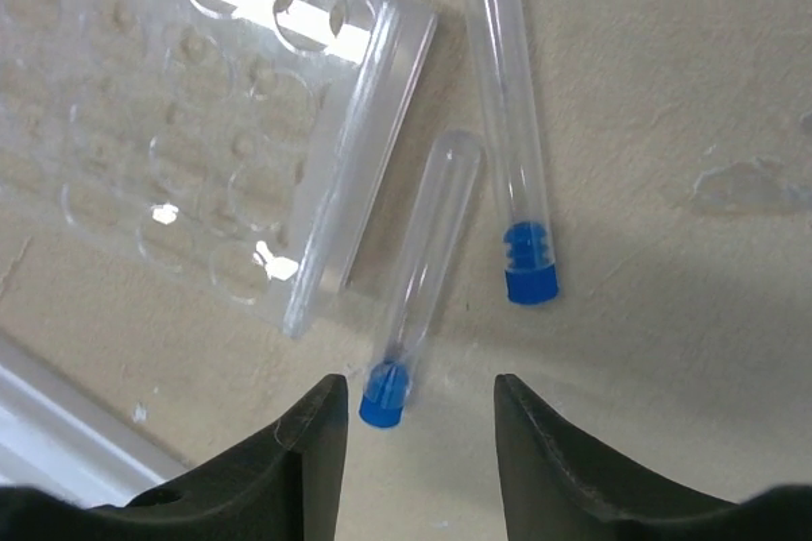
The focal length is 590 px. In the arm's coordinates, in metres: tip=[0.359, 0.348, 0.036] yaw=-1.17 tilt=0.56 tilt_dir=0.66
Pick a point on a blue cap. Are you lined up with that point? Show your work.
Blue cap: at (385, 393)
Where the gripper would land: (433, 352)
Gap right in the image ≈ -0.012 m
Gap up in the image ≈ -0.010 m
Image right, in the arm's axes = (cos(yaw), sin(yaw)) = (cos(-1.17), sin(-1.17)) = (0.390, -0.921)
Image up, in the arm's axes = (-sin(yaw), cos(yaw)) = (0.921, 0.390)
Move = gap right × image right + gap up × image up = -0.012 × (0.390, -0.921) + (-0.010) × (0.921, 0.390) = (-0.014, 0.007) m
New position = tip + move = (0.359, 0.348) + (-0.014, 0.007) = (0.345, 0.355) m
Distance to move = √((-0.014)² + 0.007²) = 0.016 m
Lined up (within 0.02 m)? 0.016 < 0.02, so yes
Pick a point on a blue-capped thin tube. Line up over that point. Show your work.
Blue-capped thin tube: at (456, 150)
Where the gripper would land: (433, 352)
Gap right in the image ≈ 0.006 m
Gap up in the image ≈ 0.056 m
Image right, in the arm's axes = (cos(yaw), sin(yaw)) = (cos(-1.17), sin(-1.17)) = (0.390, -0.921)
Image up, in the arm's axes = (-sin(yaw), cos(yaw)) = (0.921, 0.390)
Move = gap right × image right + gap up × image up = 0.006 × (0.390, -0.921) + 0.056 × (0.921, 0.390) = (0.054, 0.016) m
New position = tip + move = (0.359, 0.348) + (0.054, 0.016) = (0.413, 0.364) m
Distance to move = √(0.054² + 0.016²) = 0.056 m
Already lined up (within 0.02 m)? 0.056 ≥ 0.02, so no
